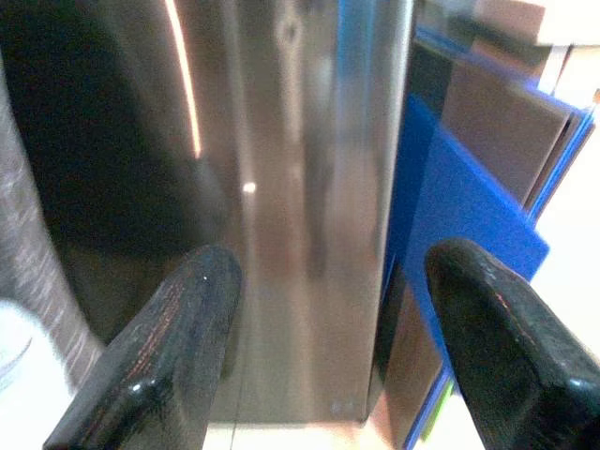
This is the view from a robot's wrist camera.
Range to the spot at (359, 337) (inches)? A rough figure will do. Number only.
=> 25
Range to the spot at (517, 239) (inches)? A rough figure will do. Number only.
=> 14
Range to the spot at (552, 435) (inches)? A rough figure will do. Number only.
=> 2
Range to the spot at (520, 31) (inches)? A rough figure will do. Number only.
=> 16
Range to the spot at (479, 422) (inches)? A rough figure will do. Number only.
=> 3
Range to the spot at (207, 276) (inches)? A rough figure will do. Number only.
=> 3
